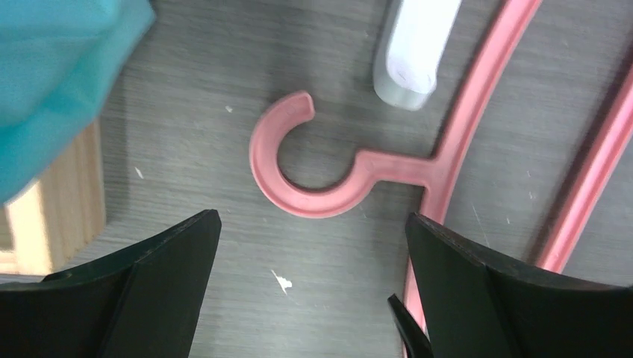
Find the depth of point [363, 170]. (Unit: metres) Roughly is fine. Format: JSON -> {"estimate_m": 0.20}
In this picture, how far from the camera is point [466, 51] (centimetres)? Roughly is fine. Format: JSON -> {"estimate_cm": 19}
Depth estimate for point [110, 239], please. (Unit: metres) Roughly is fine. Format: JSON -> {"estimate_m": 0.21}
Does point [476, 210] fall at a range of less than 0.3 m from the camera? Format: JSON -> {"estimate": true}
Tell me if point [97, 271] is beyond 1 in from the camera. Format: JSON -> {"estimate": true}
